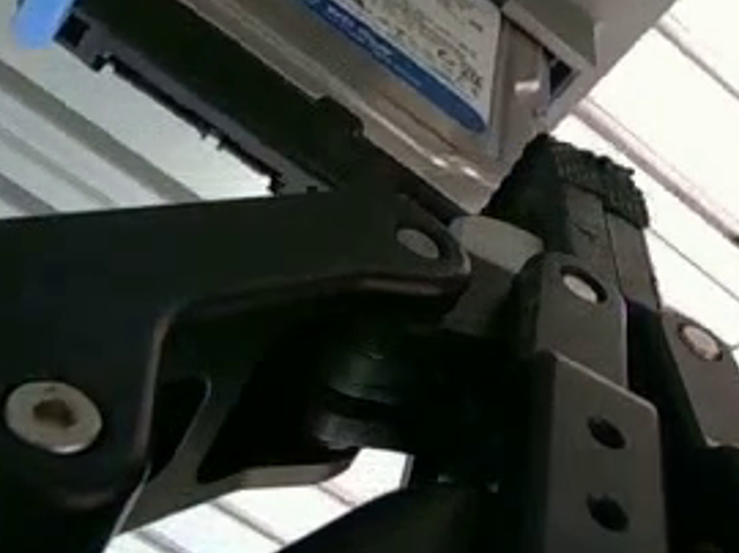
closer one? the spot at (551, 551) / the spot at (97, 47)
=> spot at (551, 551)
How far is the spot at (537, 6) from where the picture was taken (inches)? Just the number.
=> 12.3
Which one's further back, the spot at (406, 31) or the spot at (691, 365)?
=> spot at (406, 31)
